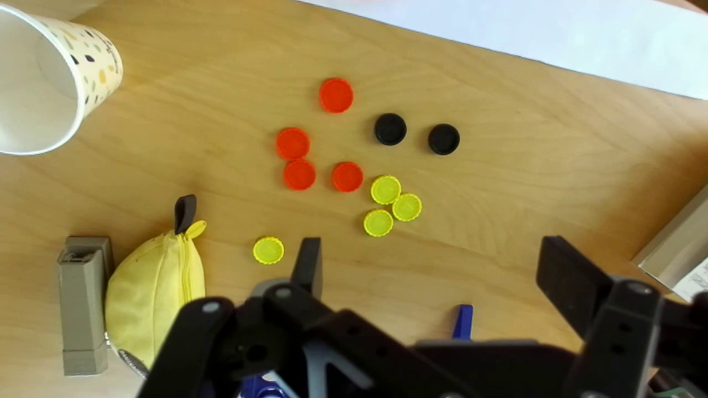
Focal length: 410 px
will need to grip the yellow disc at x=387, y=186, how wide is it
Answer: about 31 mm
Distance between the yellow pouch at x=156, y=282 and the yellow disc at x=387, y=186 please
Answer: about 246 mm
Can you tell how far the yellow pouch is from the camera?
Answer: about 393 mm
